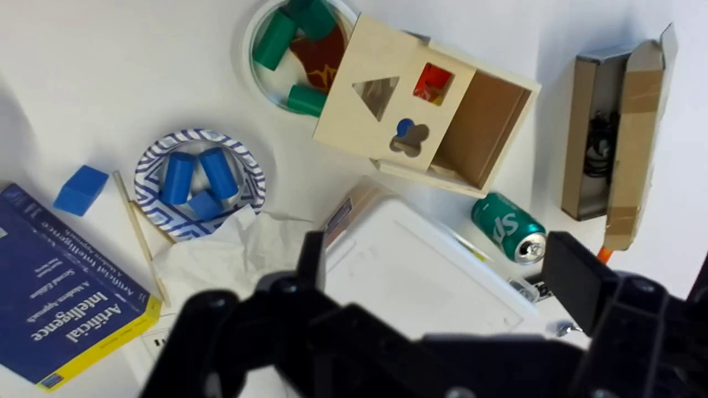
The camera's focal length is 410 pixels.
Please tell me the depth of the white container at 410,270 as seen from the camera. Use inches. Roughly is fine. 20 in
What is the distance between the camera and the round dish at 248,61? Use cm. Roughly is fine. 46 cm
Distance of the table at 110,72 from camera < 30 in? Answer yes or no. yes
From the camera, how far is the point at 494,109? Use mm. 474 mm
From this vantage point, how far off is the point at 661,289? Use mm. 115 mm
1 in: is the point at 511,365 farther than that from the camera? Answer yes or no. yes
